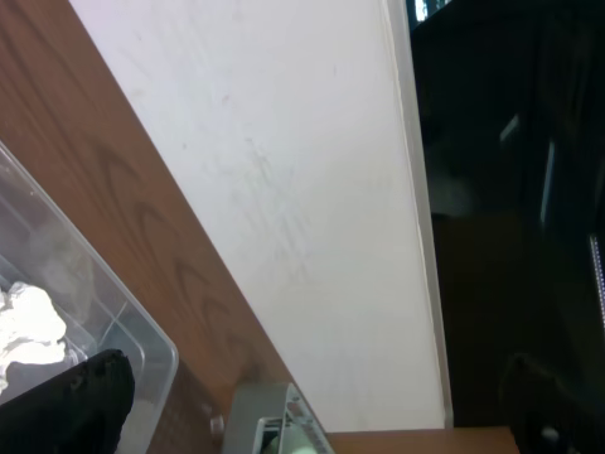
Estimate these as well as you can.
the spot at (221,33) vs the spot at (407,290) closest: spot at (221,33)
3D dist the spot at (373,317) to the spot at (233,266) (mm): 309
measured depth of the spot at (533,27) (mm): 485
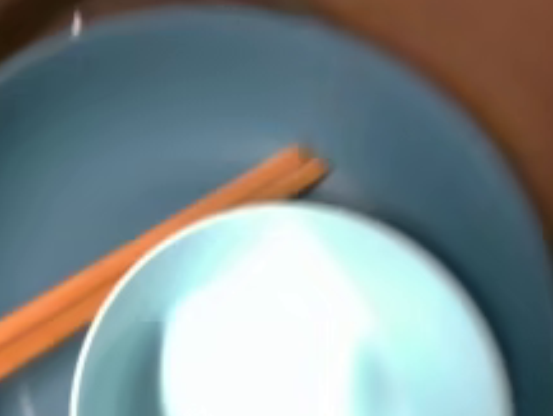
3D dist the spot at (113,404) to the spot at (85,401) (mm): 14
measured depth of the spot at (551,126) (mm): 323
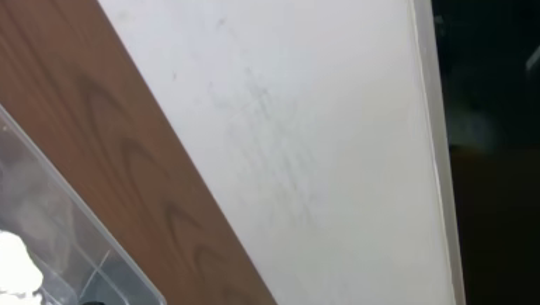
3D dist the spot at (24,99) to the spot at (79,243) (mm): 168
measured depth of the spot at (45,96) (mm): 479
